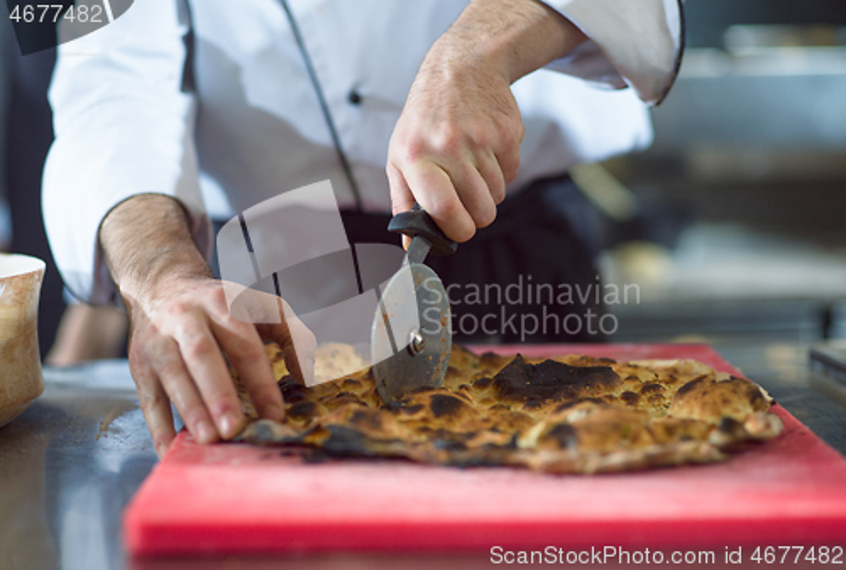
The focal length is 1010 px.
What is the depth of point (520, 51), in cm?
72.8
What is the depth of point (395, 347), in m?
0.61
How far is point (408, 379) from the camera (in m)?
0.63
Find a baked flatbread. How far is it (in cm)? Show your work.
Location: (527, 411)
Edge pixels: (242, 396), (780, 422)
Size in pixels = √((780 - 242)² + (422 - 396)²) = 539 px
Physical size ≈ 30.8 cm
Distance from the camera = focal length · physical size / size in pixels = 1010 · 30.8 / 539 = 57.7 cm
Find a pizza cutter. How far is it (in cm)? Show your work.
Location: (413, 313)
Edge pixels: (401, 396), (423, 210)
Size in pixels = √((423 - 401)² + (396 - 210)²) = 187 px
Physical size ≈ 11.6 cm
Distance from the camera = focal length · physical size / size in pixels = 1010 · 11.6 / 187 = 62.7 cm
